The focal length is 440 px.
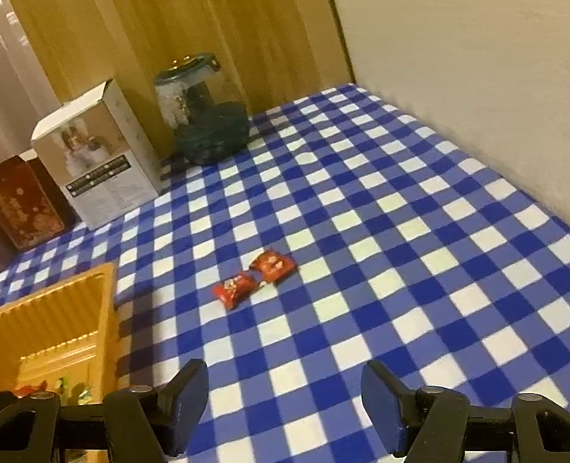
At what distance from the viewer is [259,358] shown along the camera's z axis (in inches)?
14.84

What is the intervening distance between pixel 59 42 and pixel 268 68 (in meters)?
0.374

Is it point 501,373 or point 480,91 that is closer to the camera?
point 501,373

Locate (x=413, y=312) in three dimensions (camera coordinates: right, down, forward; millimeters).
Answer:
(110, 68, 364)

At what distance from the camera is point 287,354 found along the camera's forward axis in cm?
37.3

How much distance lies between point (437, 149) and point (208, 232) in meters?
0.313

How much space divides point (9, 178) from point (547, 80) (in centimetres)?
74.7

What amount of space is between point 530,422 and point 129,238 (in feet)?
2.017

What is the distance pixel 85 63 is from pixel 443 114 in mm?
577

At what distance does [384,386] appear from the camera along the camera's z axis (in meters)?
0.108

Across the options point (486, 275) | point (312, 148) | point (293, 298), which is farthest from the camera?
point (312, 148)

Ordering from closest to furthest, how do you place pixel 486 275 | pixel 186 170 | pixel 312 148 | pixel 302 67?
pixel 486 275, pixel 312 148, pixel 186 170, pixel 302 67

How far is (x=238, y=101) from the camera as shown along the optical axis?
2.245ft

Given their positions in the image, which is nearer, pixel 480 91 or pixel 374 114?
pixel 480 91

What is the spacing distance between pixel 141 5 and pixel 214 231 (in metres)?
0.418

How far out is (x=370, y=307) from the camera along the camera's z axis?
0.385 m

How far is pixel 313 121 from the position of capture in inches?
28.42

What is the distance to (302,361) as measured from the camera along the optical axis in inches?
14.21

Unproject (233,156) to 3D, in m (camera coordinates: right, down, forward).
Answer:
(-0.083, -0.123, 0.716)

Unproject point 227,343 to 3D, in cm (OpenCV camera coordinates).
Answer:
(-5.4, 10.4, 40.3)

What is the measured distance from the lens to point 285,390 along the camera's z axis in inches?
13.47

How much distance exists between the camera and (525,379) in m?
0.277
